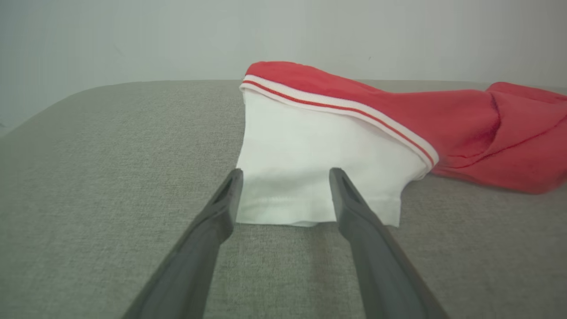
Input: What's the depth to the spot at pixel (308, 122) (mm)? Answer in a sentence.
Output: The depth at the spot at pixel (308, 122) is 159 millimeters.
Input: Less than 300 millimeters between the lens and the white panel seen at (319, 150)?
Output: Yes.
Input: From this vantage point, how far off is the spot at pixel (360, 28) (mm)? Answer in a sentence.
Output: Relative to the camera, the spot at pixel (360, 28) sits at a depth of 466 millimeters.
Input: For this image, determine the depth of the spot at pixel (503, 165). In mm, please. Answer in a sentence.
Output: In this image, the depth of the spot at pixel (503, 165) is roughly 158 millimeters.
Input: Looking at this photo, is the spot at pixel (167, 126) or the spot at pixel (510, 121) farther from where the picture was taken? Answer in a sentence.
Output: Of the spot at pixel (167, 126) and the spot at pixel (510, 121), the more remote from the camera is the spot at pixel (167, 126).
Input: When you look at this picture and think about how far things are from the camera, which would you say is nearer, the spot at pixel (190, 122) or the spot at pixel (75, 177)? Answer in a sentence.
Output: For the spot at pixel (190, 122) versus the spot at pixel (75, 177), closer to the camera is the spot at pixel (75, 177).
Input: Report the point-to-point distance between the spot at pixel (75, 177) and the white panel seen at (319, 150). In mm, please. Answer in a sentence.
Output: Going straight from the spot at pixel (75, 177) to the white panel seen at (319, 150) covers 207 millimeters.
